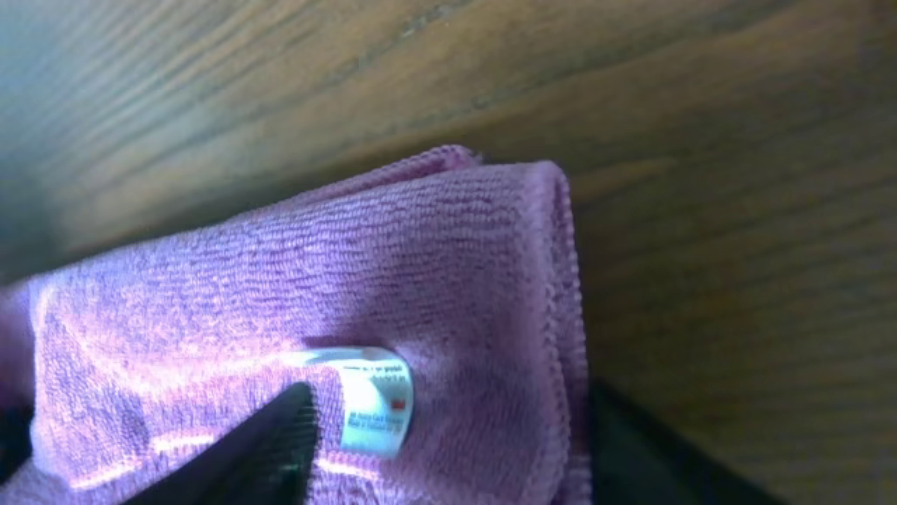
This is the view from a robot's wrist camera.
Input: Left/right offset of the cloth located at [412, 260] with respect to the end effector? Answer in cm.
Output: left: 0.6
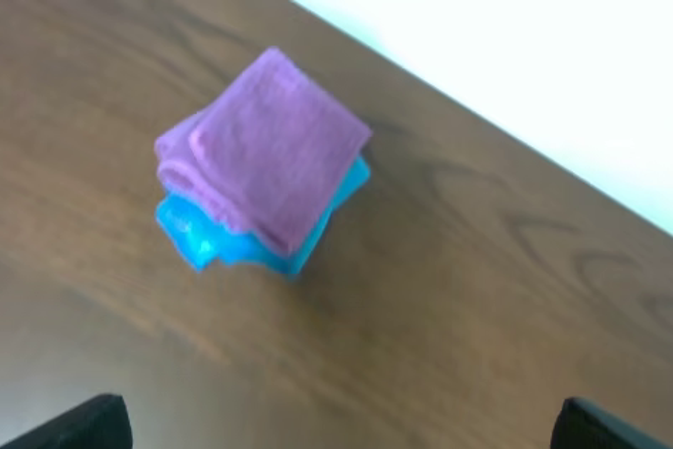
Input: Left/right offset of the cloth located at [258, 154] with respect to the end effector? Answer in cm.
Output: left: 5.7
